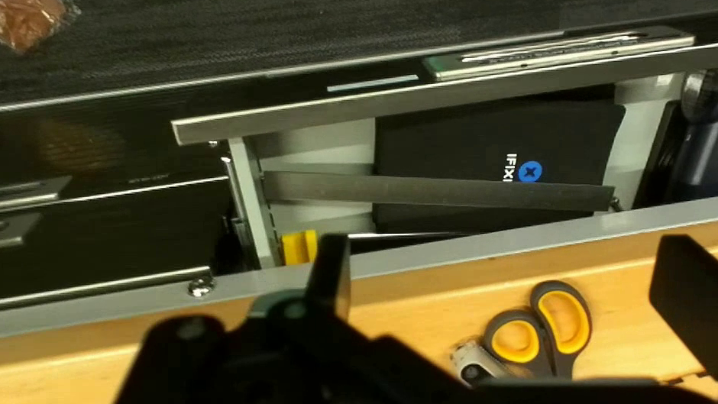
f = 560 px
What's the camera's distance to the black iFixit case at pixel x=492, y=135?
47.2 centimeters
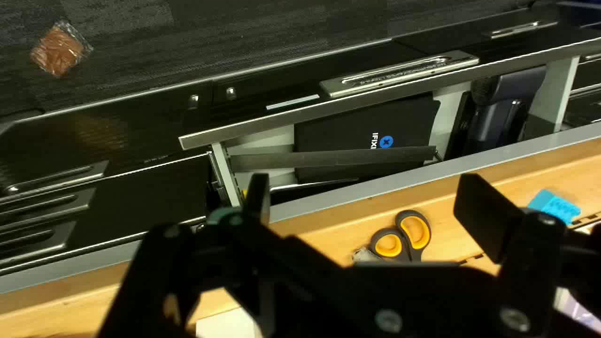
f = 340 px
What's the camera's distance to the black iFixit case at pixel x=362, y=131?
50.3 centimeters
